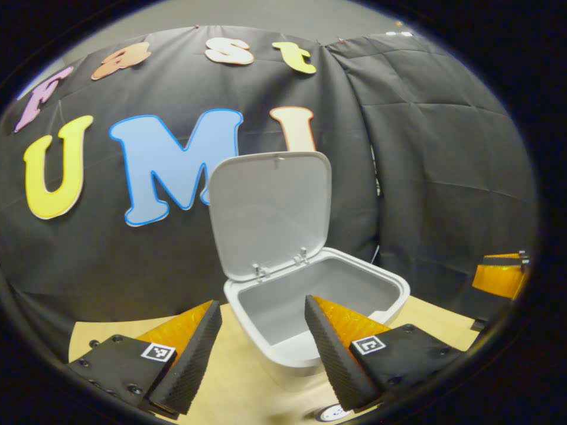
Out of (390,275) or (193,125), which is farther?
(193,125)

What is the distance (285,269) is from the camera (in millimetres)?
330

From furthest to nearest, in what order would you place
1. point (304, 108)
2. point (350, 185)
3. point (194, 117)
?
point (350, 185) > point (304, 108) > point (194, 117)

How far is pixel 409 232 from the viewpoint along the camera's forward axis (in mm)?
636

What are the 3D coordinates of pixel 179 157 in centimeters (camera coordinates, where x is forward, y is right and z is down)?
(39.6, -25.1, -15.9)

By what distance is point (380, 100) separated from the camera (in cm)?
54.8

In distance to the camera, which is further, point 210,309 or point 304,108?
point 304,108

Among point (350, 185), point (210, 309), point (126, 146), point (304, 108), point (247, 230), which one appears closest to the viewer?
point (210, 309)

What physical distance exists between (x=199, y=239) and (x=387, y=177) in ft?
2.32

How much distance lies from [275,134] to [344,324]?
0.57m

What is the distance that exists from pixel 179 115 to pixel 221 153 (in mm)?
173

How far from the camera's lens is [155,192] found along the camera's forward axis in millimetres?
378

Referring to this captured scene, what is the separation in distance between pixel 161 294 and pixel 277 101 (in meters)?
0.78

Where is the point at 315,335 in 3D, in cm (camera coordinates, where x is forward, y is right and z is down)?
(9.8, 2.5, 9.1)

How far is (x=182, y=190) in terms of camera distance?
413 millimetres

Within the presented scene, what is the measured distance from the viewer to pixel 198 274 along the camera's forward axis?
1.532 feet

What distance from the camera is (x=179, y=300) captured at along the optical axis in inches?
17.61

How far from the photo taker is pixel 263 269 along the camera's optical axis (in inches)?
11.82

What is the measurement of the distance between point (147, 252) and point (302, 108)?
0.71 m

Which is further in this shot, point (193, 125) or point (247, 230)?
point (193, 125)

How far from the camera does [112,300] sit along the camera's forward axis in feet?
1.06

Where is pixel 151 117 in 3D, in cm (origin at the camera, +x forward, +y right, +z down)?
(33.7, -32.3, -28.5)

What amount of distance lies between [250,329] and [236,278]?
100 millimetres
